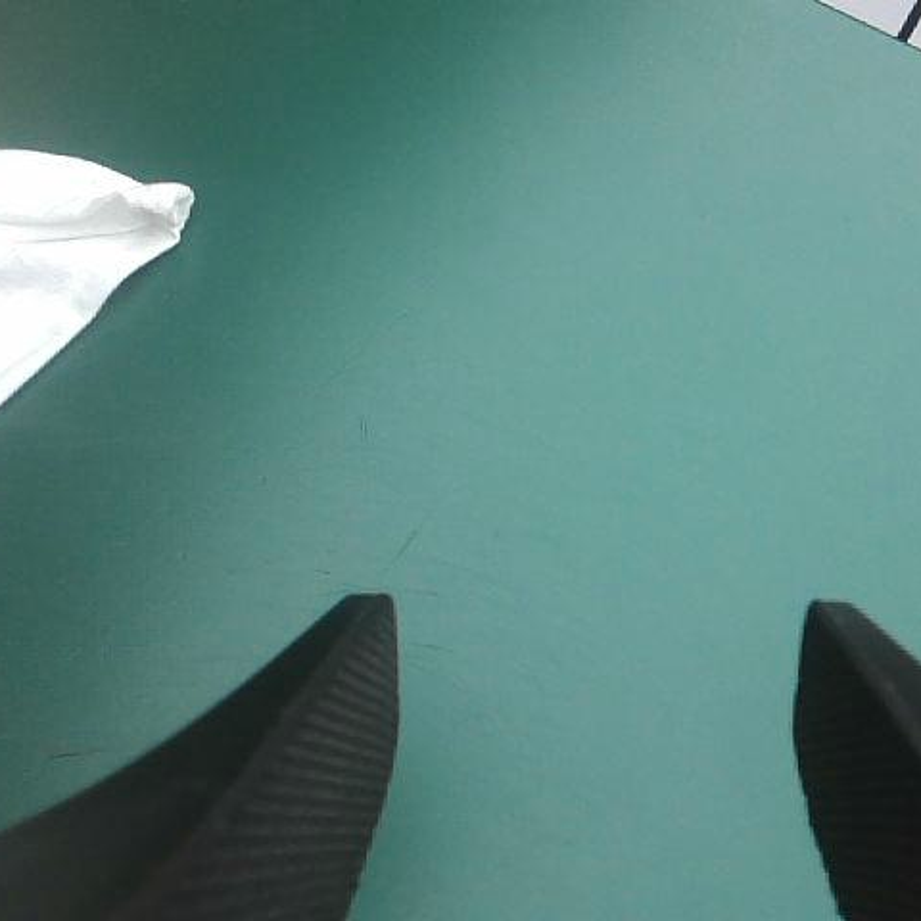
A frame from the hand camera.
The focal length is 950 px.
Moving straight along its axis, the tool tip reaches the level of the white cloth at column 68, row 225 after 31.0 centimetres.
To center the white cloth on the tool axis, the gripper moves 22.7 centimetres left and 0.4 centimetres up.
